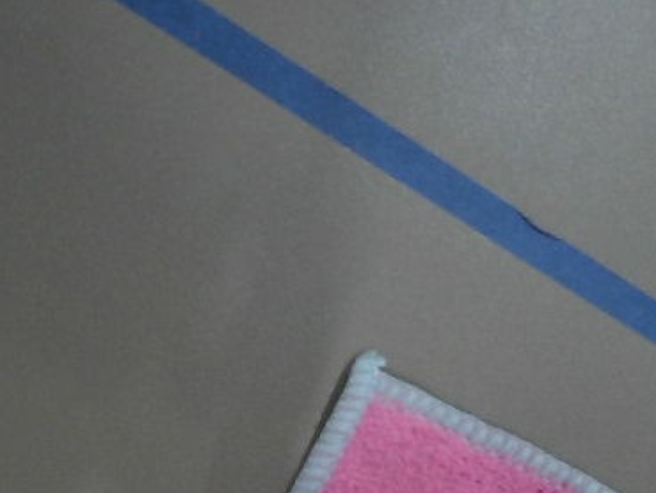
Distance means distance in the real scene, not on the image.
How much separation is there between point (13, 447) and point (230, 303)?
5.4 cm

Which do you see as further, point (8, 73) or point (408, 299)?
point (408, 299)

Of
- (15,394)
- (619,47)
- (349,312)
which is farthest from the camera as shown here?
(619,47)

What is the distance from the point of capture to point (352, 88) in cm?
19.3

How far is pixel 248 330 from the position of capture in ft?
0.604

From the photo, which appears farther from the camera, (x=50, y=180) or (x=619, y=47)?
(x=619, y=47)

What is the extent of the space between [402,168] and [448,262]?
25 mm

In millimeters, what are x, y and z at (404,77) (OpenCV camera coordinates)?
(18, -40, 197)

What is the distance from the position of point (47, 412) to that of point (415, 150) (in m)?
0.102

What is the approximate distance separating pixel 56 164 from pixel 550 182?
0.119 m

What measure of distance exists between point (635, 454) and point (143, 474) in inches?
4.98

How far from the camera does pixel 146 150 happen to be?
0.177 m

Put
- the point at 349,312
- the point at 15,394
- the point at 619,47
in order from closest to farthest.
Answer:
the point at 15,394 < the point at 349,312 < the point at 619,47

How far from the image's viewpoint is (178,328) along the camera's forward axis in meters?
0.179

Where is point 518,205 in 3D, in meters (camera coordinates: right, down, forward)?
(0.047, -0.010, 0.206)

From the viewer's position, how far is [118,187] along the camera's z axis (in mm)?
175

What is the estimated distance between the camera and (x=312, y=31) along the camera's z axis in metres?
0.189

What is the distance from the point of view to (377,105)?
0.638ft

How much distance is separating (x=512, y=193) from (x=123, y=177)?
3.72 inches

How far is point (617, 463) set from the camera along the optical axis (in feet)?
0.706

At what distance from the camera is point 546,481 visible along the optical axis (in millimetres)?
207

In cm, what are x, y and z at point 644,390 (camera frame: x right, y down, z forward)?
(8.2, 3.8, 21.8)

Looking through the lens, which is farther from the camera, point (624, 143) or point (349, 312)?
point (624, 143)
